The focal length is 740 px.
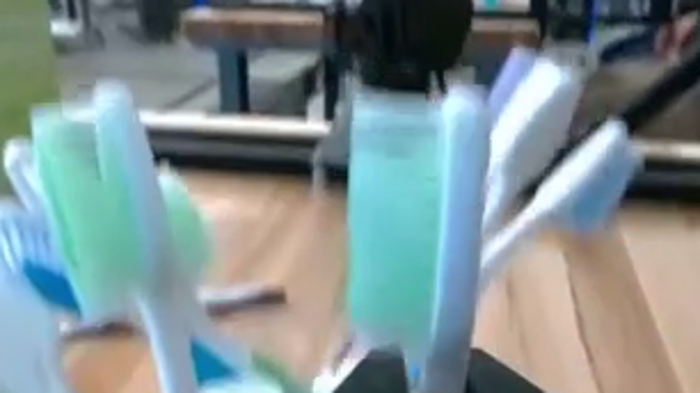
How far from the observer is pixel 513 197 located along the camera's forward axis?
201mm

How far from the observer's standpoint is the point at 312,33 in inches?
63.53

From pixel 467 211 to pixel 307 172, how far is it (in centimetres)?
53.7

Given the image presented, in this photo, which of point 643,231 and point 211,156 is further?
point 211,156

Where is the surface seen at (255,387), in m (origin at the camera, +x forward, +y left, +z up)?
(0.188, 0.024, -0.049)

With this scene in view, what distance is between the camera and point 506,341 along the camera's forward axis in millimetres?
392

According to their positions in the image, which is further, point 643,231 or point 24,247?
point 643,231

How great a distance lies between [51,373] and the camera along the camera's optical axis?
14.3cm

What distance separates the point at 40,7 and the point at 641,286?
446 mm

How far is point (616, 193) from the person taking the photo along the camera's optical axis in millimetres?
208

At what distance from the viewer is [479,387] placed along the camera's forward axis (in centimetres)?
8.9

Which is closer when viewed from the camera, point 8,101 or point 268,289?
point 268,289

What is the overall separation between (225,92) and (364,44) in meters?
1.26

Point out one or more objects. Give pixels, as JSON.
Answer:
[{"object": "pale green toothbrush", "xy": [408, 270]}]

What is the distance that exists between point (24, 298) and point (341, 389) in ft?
0.28

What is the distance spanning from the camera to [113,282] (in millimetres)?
131

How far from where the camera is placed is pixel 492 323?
0.41 metres

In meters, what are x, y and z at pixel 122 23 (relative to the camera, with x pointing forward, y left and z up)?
(4.777, 1.428, 1.075)
